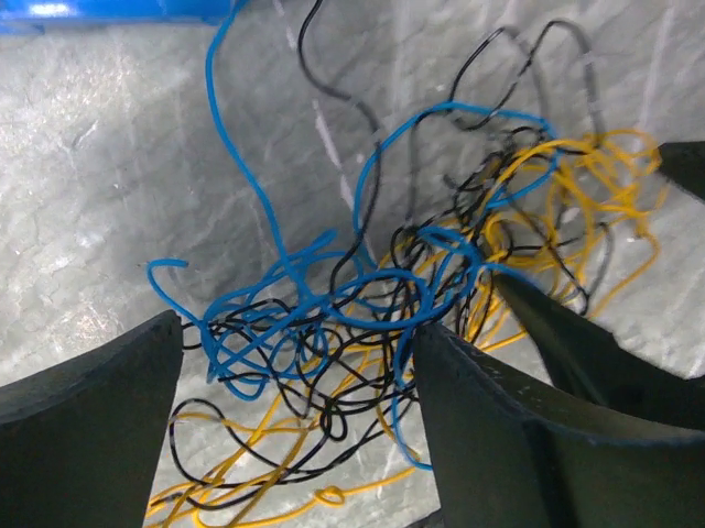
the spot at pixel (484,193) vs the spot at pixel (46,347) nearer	spot at pixel (46,347)
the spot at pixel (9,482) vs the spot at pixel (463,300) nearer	spot at pixel (9,482)
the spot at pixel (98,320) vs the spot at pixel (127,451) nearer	spot at pixel (127,451)
